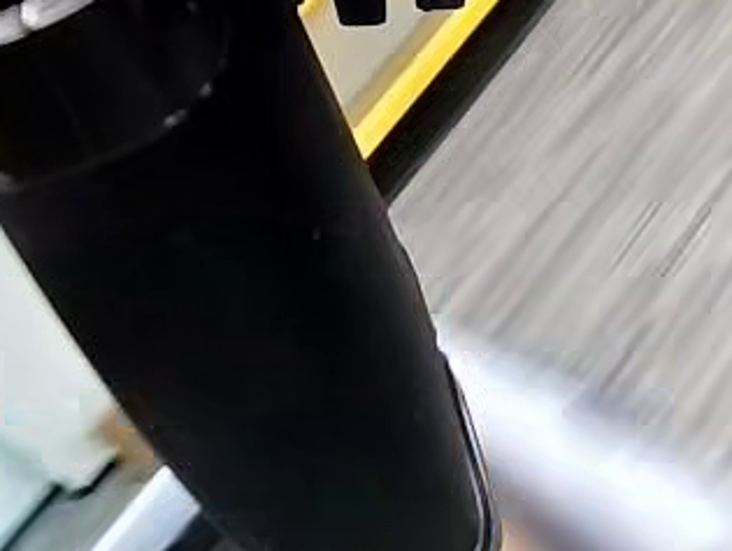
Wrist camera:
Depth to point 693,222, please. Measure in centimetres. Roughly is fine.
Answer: I'd say 91 cm.
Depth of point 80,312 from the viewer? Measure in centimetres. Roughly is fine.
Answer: 7 cm.
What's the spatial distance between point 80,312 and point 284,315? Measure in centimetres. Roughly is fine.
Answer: My estimate is 2 cm.
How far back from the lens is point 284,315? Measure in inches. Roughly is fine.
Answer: Maybe 3 in.
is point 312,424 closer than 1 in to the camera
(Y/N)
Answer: N.
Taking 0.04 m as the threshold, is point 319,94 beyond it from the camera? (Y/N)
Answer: Y.
